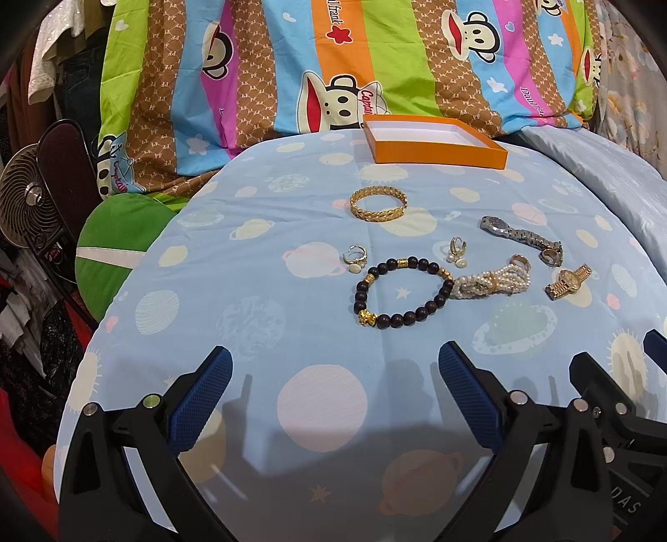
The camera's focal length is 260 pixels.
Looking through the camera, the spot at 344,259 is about 0.193 m away.
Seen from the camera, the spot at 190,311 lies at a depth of 0.173 m.
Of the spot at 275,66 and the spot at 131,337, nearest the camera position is the spot at 131,337.
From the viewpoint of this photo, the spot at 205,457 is 0.098 m away.
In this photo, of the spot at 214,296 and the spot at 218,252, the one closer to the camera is the spot at 214,296.
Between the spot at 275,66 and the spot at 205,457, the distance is 0.718 m.
